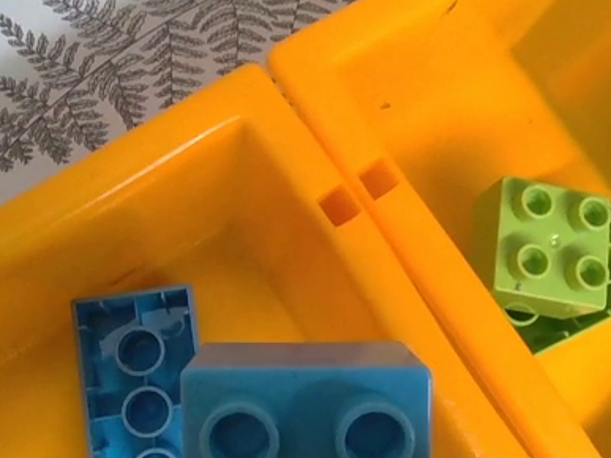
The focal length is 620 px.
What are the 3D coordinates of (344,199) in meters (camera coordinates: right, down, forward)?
(0.008, -0.006, 0.122)

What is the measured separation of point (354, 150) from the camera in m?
0.125

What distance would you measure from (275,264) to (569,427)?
0.280 ft

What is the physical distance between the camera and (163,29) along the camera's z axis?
0.692ft

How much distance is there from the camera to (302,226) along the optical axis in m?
0.130

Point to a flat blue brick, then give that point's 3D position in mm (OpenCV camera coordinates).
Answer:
[131, 375], at (-44, 37, 152)

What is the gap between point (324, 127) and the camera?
0.125m

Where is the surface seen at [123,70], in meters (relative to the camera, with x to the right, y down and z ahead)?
(-0.060, -0.052, 0.205)

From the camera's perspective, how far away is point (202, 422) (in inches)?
2.82

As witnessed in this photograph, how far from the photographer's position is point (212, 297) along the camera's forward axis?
0.187m

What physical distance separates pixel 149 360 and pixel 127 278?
3.2cm

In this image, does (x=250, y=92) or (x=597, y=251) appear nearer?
(x=250, y=92)

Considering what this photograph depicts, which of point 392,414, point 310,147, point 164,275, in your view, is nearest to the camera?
point 392,414

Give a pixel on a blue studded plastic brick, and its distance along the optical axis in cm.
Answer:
[303, 430], 7.2 cm

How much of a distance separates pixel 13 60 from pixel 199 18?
62 millimetres

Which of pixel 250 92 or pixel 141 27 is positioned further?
pixel 141 27

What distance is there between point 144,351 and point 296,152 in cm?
6.8

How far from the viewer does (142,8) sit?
8.33 inches

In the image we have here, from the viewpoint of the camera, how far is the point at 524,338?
17.9cm
